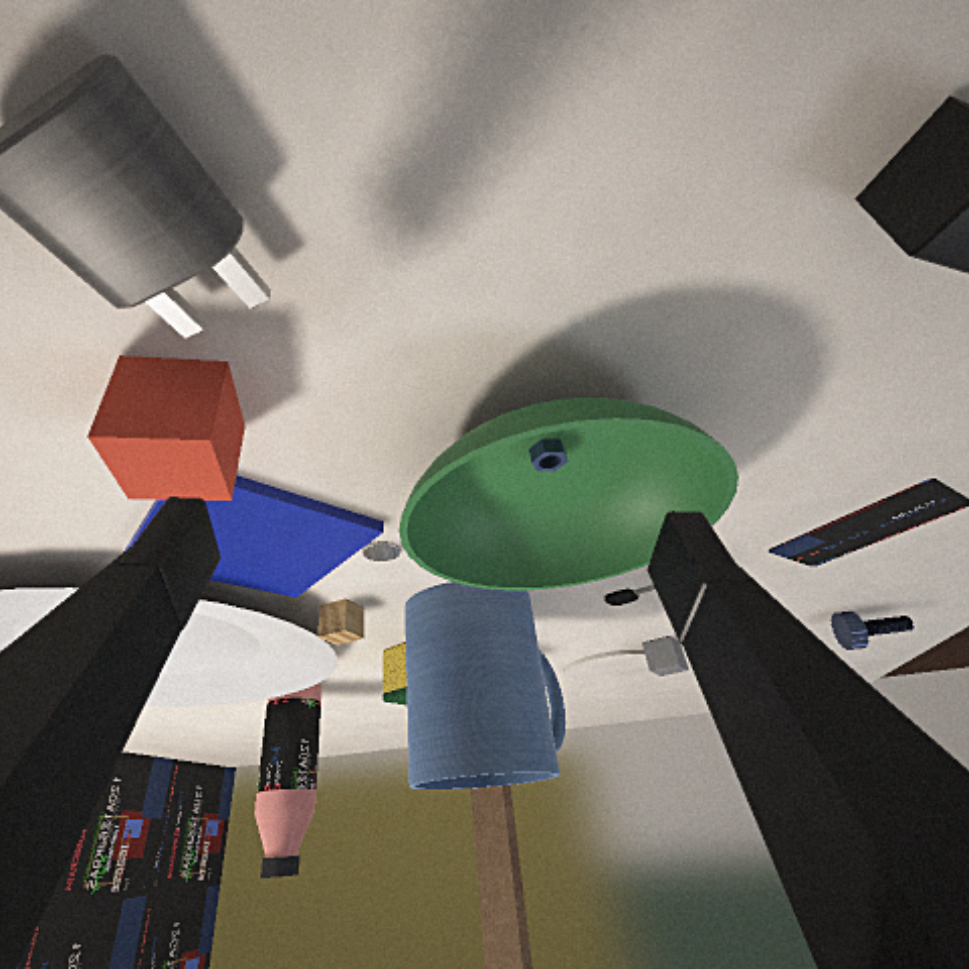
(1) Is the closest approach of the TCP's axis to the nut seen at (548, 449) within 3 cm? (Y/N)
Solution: N.
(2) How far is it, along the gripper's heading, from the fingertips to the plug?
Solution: 1.7 cm.
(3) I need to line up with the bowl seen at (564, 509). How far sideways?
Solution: Right: 5.9 cm.
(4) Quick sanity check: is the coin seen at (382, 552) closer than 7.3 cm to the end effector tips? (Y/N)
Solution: N.
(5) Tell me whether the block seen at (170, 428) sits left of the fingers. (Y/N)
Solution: Y.
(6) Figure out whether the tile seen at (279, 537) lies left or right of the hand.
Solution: Left.
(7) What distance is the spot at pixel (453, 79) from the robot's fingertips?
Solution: 9.9 cm.
